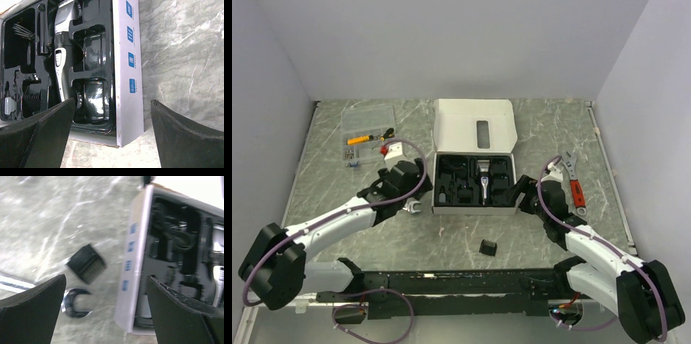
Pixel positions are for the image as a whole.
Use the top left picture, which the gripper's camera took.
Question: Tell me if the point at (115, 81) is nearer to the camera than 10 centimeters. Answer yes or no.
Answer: No.

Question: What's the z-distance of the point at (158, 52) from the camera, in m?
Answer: It's about 0.185 meters away.

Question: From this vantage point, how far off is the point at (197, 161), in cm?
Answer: 6.1 centimeters.

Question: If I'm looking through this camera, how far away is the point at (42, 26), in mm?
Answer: It's about 236 millimeters away.

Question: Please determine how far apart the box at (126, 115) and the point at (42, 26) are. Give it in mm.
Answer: Approximately 191 millimeters.

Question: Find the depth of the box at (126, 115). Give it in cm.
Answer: It's about 14.9 centimeters away.

